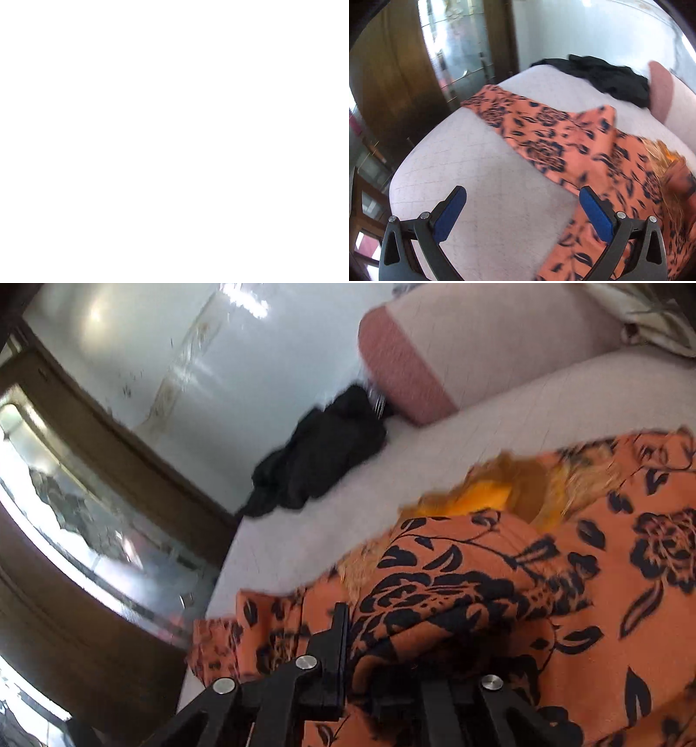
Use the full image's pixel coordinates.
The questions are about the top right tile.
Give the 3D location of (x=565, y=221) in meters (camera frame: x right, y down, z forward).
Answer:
(0.054, 0.091, 0.144)

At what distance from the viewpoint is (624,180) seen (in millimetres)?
152

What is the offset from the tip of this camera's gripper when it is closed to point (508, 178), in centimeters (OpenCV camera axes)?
(-1.9, 0.8, 6.0)

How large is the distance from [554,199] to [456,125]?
0.875 feet

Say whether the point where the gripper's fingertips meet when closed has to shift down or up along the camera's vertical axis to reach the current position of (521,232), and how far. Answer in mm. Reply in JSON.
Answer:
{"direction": "down", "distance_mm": 67}

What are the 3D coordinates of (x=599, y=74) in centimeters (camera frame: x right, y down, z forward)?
(26.9, -26.2, 35.7)

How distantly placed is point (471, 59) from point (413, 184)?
68.8 cm

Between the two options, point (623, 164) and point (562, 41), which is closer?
point (623, 164)

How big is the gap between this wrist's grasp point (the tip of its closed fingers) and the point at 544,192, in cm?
5.7

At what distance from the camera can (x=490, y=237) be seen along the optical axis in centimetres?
13.6

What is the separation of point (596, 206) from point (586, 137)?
0.469 ft

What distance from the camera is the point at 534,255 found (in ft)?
0.39

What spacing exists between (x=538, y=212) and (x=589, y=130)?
149 millimetres

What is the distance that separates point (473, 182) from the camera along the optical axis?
7.36 inches

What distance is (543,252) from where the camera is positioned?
4.71 inches

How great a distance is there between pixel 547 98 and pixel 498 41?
0.65 metres

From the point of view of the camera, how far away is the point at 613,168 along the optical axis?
161mm

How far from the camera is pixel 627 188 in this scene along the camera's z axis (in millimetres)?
143

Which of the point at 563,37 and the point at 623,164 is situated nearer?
the point at 623,164

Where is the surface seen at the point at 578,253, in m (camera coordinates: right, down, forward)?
(0.062, 0.115, 0.102)

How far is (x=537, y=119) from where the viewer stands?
262mm

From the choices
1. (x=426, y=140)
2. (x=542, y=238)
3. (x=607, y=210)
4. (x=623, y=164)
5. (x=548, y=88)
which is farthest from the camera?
(x=548, y=88)

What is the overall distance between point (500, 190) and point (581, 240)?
0.12 meters

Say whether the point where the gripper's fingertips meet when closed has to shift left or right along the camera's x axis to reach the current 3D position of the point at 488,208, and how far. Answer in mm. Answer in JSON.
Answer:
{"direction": "left", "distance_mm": 45}

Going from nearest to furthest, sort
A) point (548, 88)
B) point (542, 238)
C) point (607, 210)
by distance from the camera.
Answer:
point (607, 210)
point (542, 238)
point (548, 88)

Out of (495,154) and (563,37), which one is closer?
(495,154)

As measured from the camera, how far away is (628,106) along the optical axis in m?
0.30
